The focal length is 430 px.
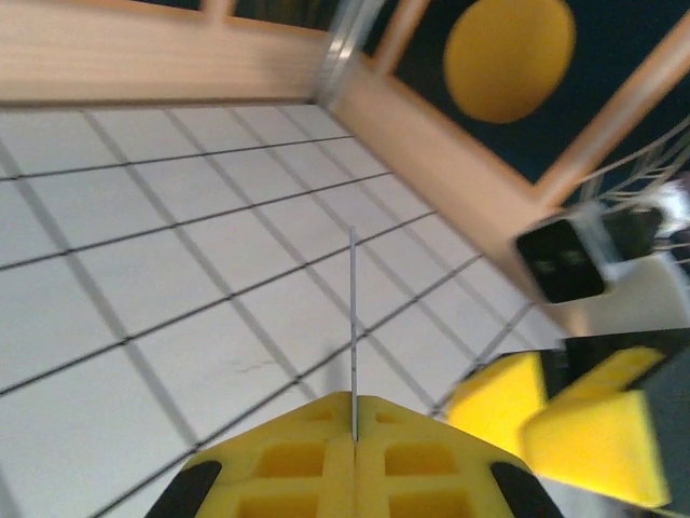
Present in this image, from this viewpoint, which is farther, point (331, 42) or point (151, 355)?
point (331, 42)

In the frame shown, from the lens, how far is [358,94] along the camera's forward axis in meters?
0.776

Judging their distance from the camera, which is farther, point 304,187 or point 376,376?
point 304,187

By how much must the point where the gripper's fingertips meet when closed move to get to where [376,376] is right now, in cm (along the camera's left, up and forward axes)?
(-3.1, -7.6, 31.6)

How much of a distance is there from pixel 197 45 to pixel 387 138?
34.3 centimetres

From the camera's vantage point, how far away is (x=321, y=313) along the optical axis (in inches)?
17.10

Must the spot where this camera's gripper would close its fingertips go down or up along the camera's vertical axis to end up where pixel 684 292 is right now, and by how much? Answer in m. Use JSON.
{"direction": "up", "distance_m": 0.021}

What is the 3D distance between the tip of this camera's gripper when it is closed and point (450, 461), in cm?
3.2

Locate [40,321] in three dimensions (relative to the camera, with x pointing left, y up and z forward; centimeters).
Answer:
(22.3, -4.4, 31.1)

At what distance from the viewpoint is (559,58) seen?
57.0 centimetres

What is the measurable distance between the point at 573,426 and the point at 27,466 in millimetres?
294

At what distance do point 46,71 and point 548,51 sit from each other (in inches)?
24.48

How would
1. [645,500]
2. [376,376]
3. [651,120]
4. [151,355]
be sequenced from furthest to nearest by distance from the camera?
[651,120] → [376,376] → [151,355] → [645,500]

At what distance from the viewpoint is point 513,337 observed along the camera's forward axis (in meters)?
0.547

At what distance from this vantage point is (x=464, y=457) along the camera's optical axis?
0.065 meters

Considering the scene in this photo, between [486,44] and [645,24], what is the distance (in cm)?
19.3

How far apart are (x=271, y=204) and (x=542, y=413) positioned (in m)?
0.424

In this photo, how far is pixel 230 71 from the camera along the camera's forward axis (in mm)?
639

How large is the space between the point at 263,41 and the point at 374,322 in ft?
1.536

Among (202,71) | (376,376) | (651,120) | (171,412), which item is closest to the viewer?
(171,412)

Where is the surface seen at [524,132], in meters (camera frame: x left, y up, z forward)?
(-0.266, 0.189, 0.621)

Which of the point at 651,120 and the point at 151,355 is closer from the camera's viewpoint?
the point at 151,355

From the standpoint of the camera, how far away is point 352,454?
66mm

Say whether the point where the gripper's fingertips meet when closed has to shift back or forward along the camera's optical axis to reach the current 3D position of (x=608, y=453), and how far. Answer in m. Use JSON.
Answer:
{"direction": "forward", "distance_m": 0.036}

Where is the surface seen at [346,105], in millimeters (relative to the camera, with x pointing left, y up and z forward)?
(-7, 293, 799)

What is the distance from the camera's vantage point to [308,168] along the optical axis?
0.611 meters

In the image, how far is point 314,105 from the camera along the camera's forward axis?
803 mm
